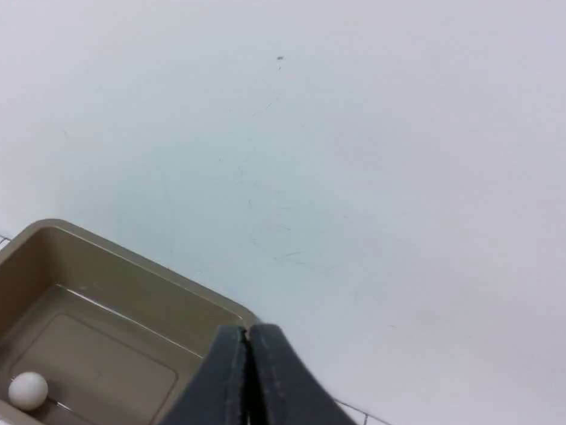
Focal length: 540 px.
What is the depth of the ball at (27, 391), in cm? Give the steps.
Real span ~ 4.2 cm
Opposite edges: (8, 391), (47, 391)
Span in the image = 47 - 8 = 39 px
Depth = focal length * real span / span in the image = 540 * 4.2 / 39 = 58.2 cm
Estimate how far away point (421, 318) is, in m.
0.543
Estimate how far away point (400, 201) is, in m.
0.467
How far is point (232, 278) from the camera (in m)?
0.632
